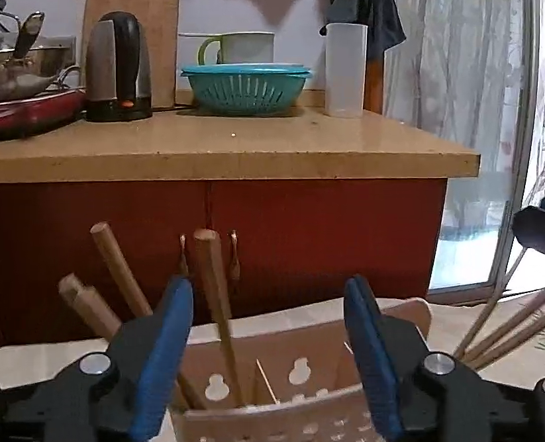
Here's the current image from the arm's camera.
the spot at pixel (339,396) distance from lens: 201mm
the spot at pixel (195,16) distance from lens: 961mm
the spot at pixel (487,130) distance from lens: 1394mm
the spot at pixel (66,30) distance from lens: 916mm
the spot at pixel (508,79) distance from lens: 1335mm
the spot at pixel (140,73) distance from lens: 762mm
